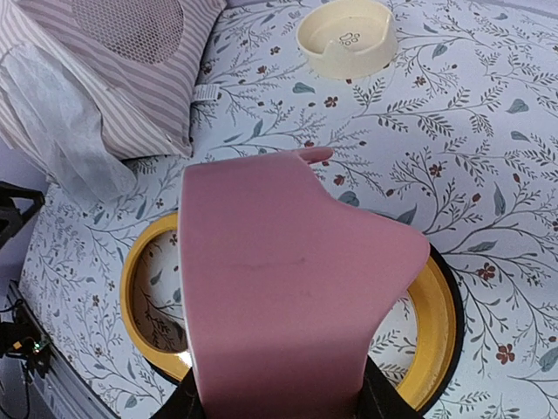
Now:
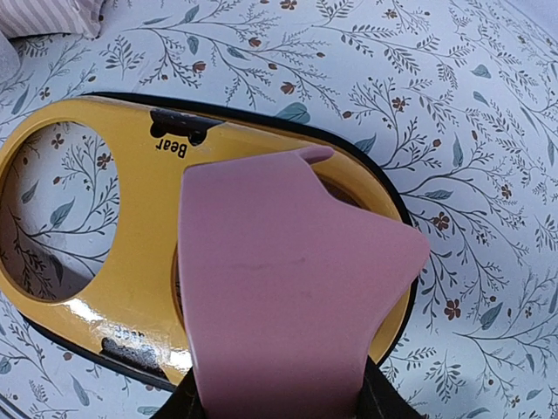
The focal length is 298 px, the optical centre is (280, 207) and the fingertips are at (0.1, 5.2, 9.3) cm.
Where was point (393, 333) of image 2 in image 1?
[438, 378]
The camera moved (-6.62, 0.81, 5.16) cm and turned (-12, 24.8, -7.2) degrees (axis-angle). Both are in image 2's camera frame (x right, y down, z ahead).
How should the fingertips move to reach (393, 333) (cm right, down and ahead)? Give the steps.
Same point in image 1: (438, 378)
Lens distortion: too large to triangulate
Depth by eye ≈ 19.2 cm
Right of the camera ≈ 8.2 cm
Down from the camera ≈ 9.1 cm
Offset = (right, down, depth) − fingertips = (8.2, 9.1, 19.2) − (0.1, 5.2, 9.3) = (8.1, 3.9, 9.9) cm
Would the fingertips close on that exact spot? no
